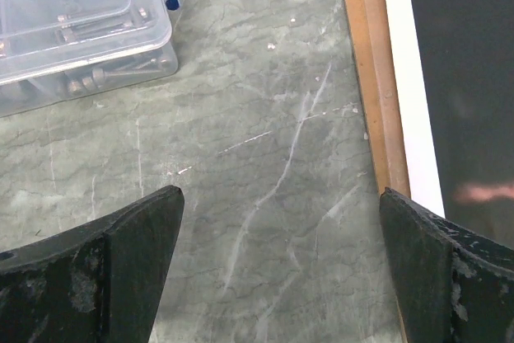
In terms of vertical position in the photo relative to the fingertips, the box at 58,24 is further up.
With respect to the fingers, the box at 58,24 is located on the left.
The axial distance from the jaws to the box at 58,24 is 2.2 in.
